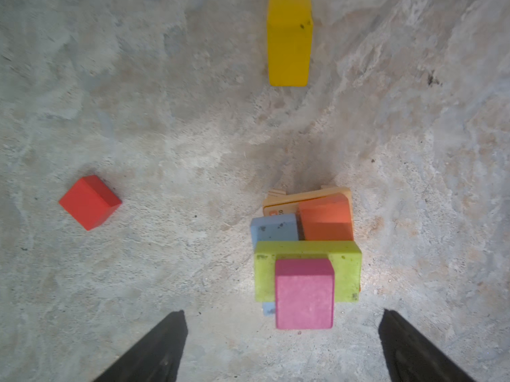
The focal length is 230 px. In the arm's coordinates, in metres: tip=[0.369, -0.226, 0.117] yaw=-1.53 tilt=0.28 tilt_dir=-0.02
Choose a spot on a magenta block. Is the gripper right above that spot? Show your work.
Magenta block: at (303, 293)
Spot straight below the gripper: (280, 293)
Offset right in the image: about 0.012 m
Offset up in the image: about 0.001 m
Image right, in the arm's axes = (cos(yaw), sin(yaw)) = (cos(-1.53), sin(-1.53)) = (0.041, -0.999)
Image up, in the arm's axes = (-sin(yaw), cos(yaw)) = (0.999, 0.041)
Move = offset right * image right + offset up * image up = 0.012 * (0.041, -0.999) + 0.001 * (0.999, 0.041) = (0.001, -0.012) m
Goal = tip + move = (0.369, -0.226) + (0.001, -0.012) = (0.370, -0.238) m
Distance to move = sqrt(0.001^2 + (-0.012)^2) = 0.012 m
Lined up (within 0.02 m)? 0.012 < 0.02, so yes
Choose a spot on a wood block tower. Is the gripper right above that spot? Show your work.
Wood block tower: at (306, 251)
Spot straight below the gripper: (280, 293)
Offset right in the image: about 0.016 m
Offset up in the image: about 0.013 m
Image right, in the arm's axes = (cos(yaw), sin(yaw)) = (cos(-1.53), sin(-1.53)) = (0.041, -0.999)
Image up, in the arm's axes = (-sin(yaw), cos(yaw)) = (0.999, 0.041)
Move = offset right * image right + offset up * image up = 0.016 * (0.041, -0.999) + 0.013 * (0.999, 0.041) = (0.014, -0.015) m
Goal = tip + move = (0.369, -0.226) + (0.014, -0.015) = (0.383, -0.241) m
Distance to move = sqrt(0.014^2 + (-0.015)^2) = 0.021 m
Lined up (within 0.02 m)? 0.021 >= 0.02, so no
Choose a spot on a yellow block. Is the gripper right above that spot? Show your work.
Yellow block: at (289, 38)
Spot straight below the gripper: (280, 293)
Offset right in the image: about 0.007 m
Offset up in the image: about 0.133 m
Image right, in the arm's axes = (cos(yaw), sin(yaw)) = (cos(-1.53), sin(-1.53)) = (0.041, -0.999)
Image up, in the arm's axes = (-sin(yaw), cos(yaw)) = (0.999, 0.041)
Move = offset right * image right + offset up * image up = 0.007 * (0.041, -0.999) + 0.133 * (0.999, 0.041) = (0.133, -0.002) m
Goal = tip + move = (0.369, -0.226) + (0.133, -0.002) = (0.502, -0.228) m
Distance to move = sqrt(0.133^2 + (-0.002)^2) = 0.133 m
Lined up (within 0.02 m)? 0.133 >= 0.02, so no
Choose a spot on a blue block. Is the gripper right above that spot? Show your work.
Blue block: at (274, 227)
Spot straight below the gripper: (280, 293)
Offset right in the image: about -0.003 m
Offset up in the image: about 0.022 m
Image right, in the arm's axes = (cos(yaw), sin(yaw)) = (cos(-1.53), sin(-1.53)) = (0.041, -0.999)
Image up, in the arm's axes = (-sin(yaw), cos(yaw)) = (0.999, 0.041)
Move = offset right * image right + offset up * image up = -0.003 * (0.041, -0.999) + 0.022 * (0.999, 0.041) = (0.022, 0.004) m
Goal = tip + move = (0.369, -0.226) + (0.022, 0.004) = (0.391, -0.222) m
Distance to move = sqrt(0.022^2 + 0.004^2) = 0.022 m
Lined up (within 0.02 m)? 0.022 >= 0.02, so no
